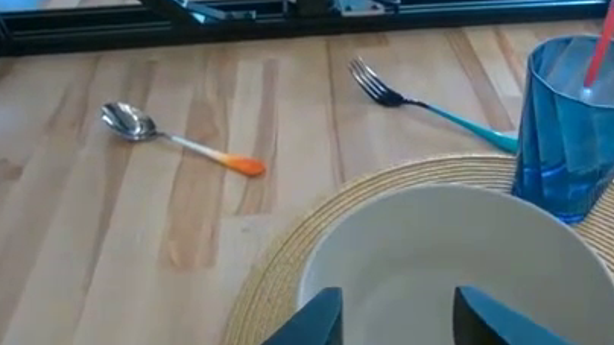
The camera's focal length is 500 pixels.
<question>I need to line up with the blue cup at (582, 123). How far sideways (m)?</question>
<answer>Looks like 0.124m right.</answer>
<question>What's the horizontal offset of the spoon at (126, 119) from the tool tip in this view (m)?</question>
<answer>About 0.223m left, I think.</answer>
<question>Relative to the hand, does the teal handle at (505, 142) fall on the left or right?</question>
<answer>Confirmed: right.</answer>
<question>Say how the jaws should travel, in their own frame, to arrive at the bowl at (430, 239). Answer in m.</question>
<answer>Move the gripper 0.035m right, 0.065m down and 0.208m forward.</answer>
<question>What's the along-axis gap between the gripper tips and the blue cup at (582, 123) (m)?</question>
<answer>Still 0.208m.</answer>
